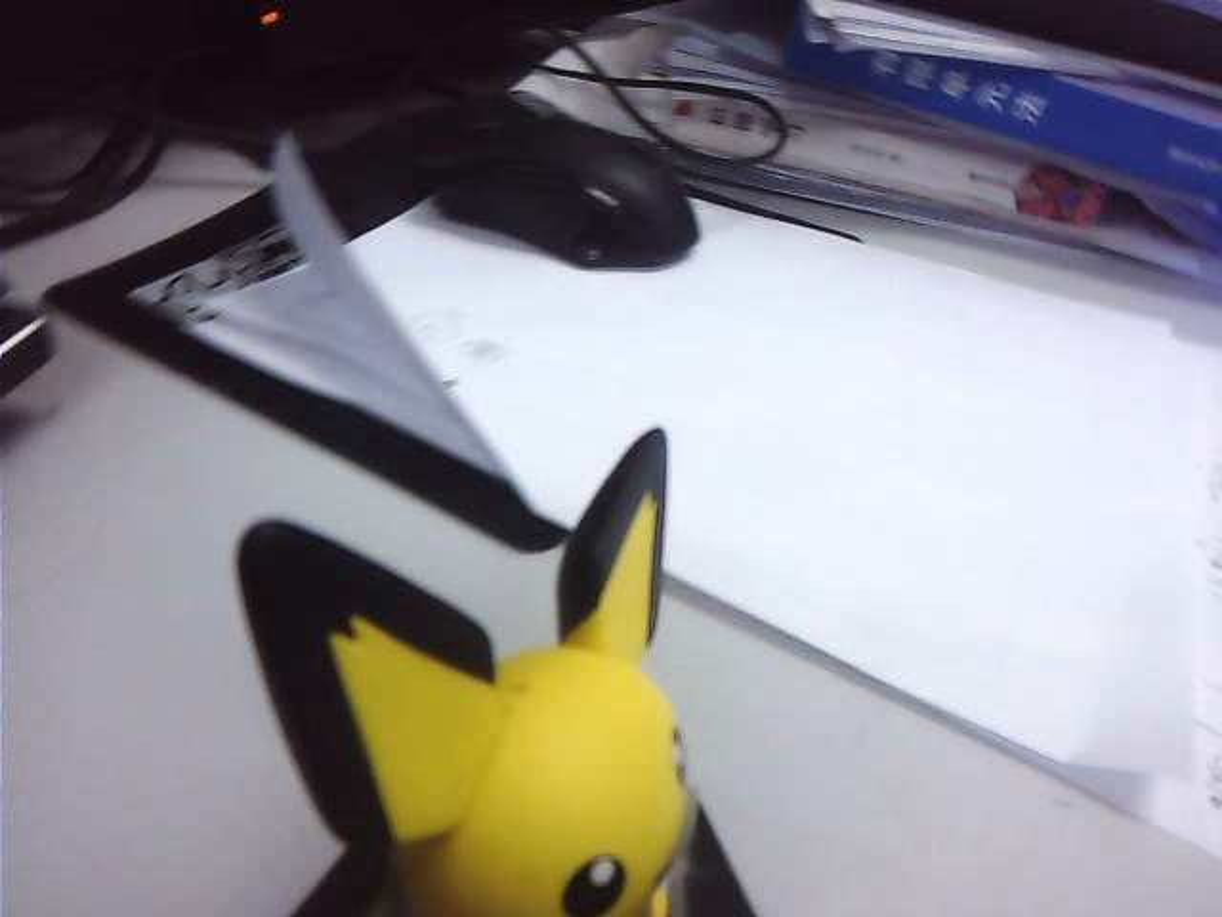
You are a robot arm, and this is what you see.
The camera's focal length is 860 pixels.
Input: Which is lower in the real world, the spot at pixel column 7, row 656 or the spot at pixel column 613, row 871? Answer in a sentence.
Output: It's the spot at pixel column 7, row 656.
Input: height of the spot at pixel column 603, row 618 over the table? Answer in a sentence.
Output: Its height is 7.6 centimetres.
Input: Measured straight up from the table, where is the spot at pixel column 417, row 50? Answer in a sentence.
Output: It's 3.2 centimetres up.
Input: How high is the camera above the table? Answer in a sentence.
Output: It's 14.7 centimetres up.
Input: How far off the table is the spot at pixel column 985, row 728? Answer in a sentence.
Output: It's 0.0 centimetres up.
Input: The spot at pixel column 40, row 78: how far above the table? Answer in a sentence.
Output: Its height is 1.7 centimetres.
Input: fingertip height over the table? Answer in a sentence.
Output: The tips are 5.8 centimetres up.
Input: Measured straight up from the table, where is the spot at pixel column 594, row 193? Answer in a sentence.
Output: Its height is 2.5 centimetres.
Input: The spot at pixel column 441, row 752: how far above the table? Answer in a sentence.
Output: It's 8.2 centimetres up.
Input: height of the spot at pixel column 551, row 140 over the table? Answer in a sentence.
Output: It's 3.5 centimetres up.
